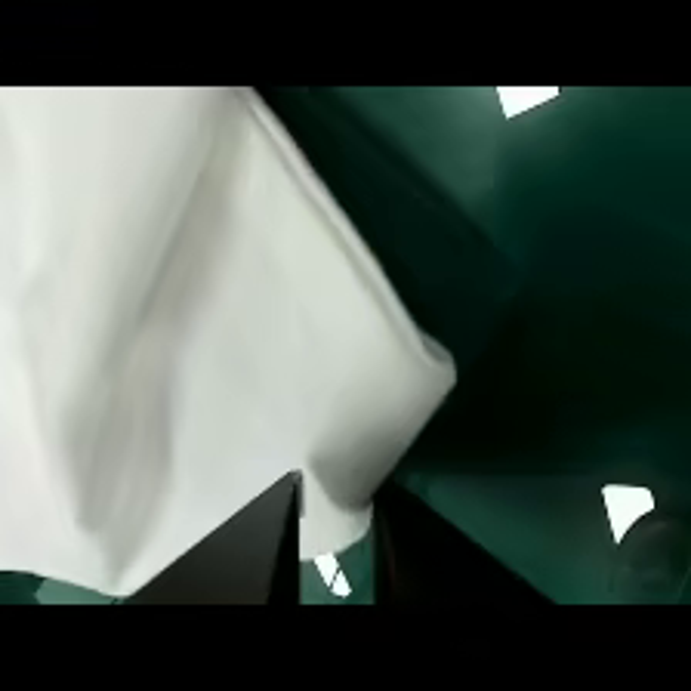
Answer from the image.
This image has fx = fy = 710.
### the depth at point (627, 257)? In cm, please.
Approximately 10.7 centimetres.

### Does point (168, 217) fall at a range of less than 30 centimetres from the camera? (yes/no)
Yes

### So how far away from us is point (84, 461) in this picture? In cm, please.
Depth: 23.4 centimetres.

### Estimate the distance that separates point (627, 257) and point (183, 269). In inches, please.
approx 3.5 inches

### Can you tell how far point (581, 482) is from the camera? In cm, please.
Around 13.9 centimetres.

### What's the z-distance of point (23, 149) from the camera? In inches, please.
The camera is 6.2 inches from point (23, 149).

